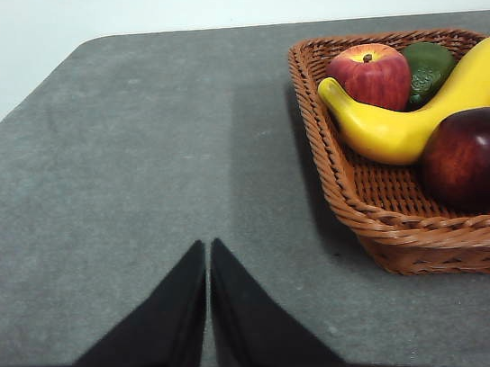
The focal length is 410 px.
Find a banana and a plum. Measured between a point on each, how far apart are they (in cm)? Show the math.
Banana: pixel (404, 117), depth ≈ 30.0 cm
Plum: pixel (458, 157), depth ≈ 25.2 cm
Difference in the image plane ≈ 3.1 cm
Depth difference = 30.0 − 25.2 = 4.8 cm
Distance = √(difference in the image plane² + depth difference²) = √(3.1² + 4.8²) = 5.7 cm
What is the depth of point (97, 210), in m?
0.320
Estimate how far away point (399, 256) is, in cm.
22.7
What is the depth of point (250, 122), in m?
0.419
